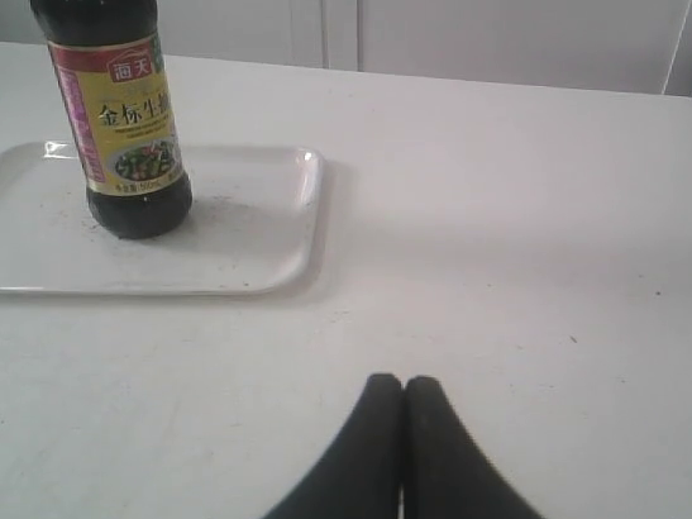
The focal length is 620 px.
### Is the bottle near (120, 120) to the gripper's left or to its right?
left

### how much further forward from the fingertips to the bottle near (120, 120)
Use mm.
285 millimetres

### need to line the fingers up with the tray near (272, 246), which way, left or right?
left

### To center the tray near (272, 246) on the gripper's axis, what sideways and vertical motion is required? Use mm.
86 millimetres left; 72 millimetres down

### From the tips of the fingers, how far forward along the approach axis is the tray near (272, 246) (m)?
0.306 metres

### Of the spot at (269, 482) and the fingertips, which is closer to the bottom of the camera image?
the spot at (269, 482)

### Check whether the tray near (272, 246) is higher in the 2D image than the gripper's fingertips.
yes

